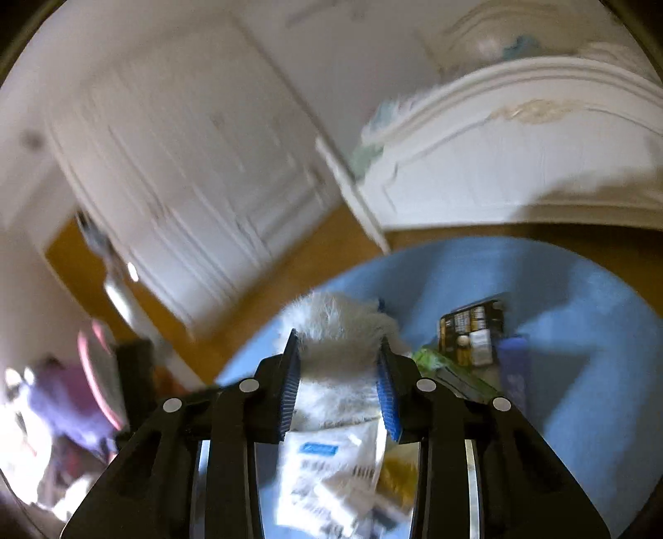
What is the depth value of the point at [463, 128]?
About 659 mm
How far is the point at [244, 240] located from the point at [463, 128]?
About 1846 mm
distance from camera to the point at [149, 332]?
About 686 mm
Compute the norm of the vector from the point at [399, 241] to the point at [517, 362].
About 1324 mm
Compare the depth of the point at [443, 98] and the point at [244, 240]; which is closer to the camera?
The point at [443, 98]
